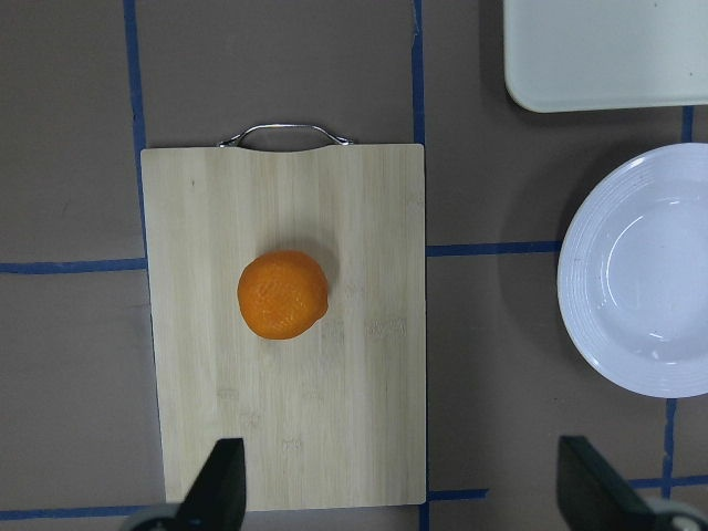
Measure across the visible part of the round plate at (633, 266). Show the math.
True size ~ 20.3 cm
Edges: (632, 159), (632, 391)
Size in pixels = 391 - 159 = 232 px
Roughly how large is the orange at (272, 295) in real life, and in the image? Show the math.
True size ~ 7.0 cm
Edges: (239, 303), (326, 285)
Size in pixels = sqrt((326 - 239)**2 + (303 - 285)**2) = 89 px
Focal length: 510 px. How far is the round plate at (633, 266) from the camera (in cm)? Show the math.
Depth = focal length * true size / size in pixels = 510 * 20.3 / 232 = 44.6 cm
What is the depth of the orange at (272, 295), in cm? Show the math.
Depth = focal length * true size / size in pixels = 510 * 7.0 / 89 = 40.1 cm
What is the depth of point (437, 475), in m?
0.49
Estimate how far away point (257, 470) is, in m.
0.47
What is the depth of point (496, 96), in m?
0.45
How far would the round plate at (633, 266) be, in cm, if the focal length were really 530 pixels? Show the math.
Depth = focal length * true size / size in pixels = 530 * 20.3 / 232 = 46.4 cm
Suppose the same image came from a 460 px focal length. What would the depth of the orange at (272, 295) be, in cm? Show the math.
Depth = focal length * true size / size in pixels = 460 * 7.0 / 89 = 36.2 cm
